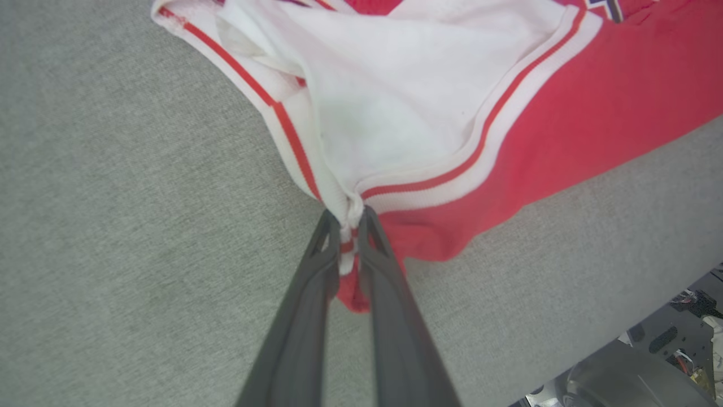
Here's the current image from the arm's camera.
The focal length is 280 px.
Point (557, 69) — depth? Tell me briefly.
Point (557, 69) sits about 13.5 cm away.
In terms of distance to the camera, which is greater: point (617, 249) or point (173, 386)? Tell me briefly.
Point (617, 249) is farther.
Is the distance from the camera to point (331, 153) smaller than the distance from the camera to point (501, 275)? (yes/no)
yes
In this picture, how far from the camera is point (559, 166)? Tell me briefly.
Approximately 14.3 cm.
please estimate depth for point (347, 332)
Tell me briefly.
Estimated at 14.2 cm.
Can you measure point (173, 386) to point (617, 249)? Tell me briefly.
Around 25.5 cm, point to point.
